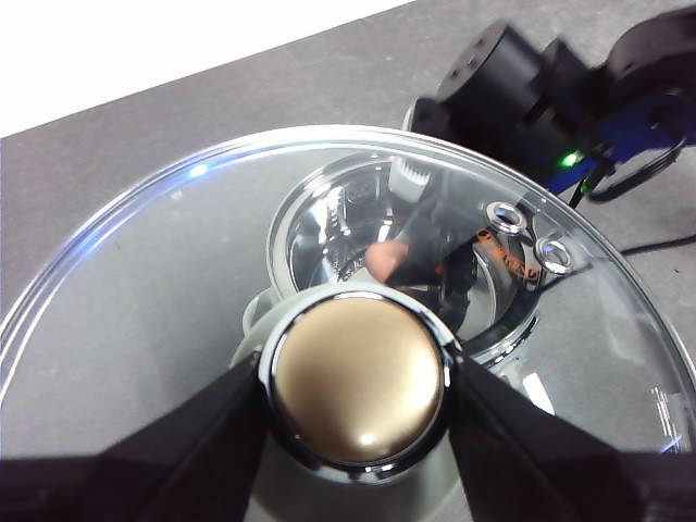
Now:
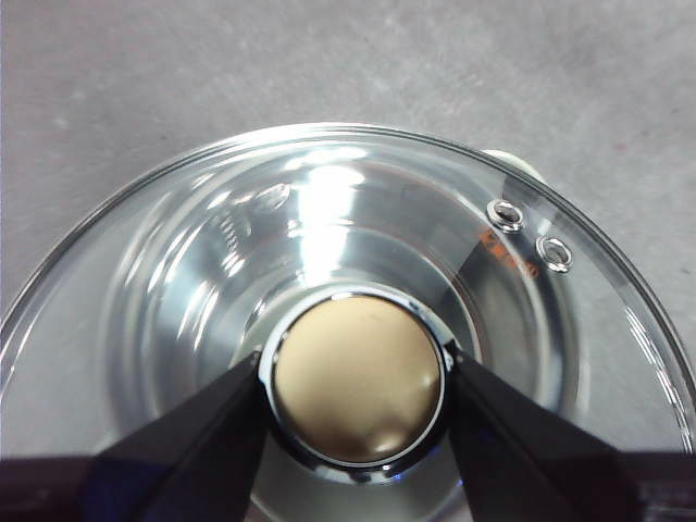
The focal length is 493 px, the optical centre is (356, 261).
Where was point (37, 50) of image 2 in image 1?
[220, 130]
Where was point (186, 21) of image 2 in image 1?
[314, 113]
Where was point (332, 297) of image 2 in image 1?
moved
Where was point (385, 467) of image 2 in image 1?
moved
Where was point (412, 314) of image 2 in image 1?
moved
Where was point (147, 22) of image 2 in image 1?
[289, 114]
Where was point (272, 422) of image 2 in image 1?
on the gripper
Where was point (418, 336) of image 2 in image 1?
moved
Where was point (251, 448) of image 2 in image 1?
on the gripper
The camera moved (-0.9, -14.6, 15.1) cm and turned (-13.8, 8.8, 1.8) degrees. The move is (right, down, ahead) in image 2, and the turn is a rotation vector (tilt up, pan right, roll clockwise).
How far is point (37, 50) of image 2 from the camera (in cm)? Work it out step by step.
Match in image 1: (220, 130)
Lens distortion: small
Corrected for the turn = (220, 130) rotated by (13.8, -8.8, -1.8) degrees = (107, -15)
Parallax in x = 107 - 37 = 70 px
Pixels from centre = 107 - 356 = -249 px
Depth = (focal length * move right - pixels from centre * move ahead) / parallax = (493 * (-0.9) - (-249) * 15.1) / 70 = (-443.7 - (-3759.9)) / 70 = 3316.2 / 70 = 47.4 cm
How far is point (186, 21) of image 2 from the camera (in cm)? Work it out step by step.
Match in image 1: (314, 113)
Lens distortion: small
Corrected for the turn = (314, 113) rotated by (13.8, -8.8, -1.8) degrees = (219, -33)
Parallax in y = -33 - 21 = -54 px
Pixels from centre = -33 - 261 = -294 px
Depth = (focal length * move down - pixels from centre * move ahead) / parallax = (493 * (-14.6) - (-294) * 15.1) / (-54) = (-7197.8 - (-4439.4)) / (-54) = -2758.4 / (-54) = 51.1 cm
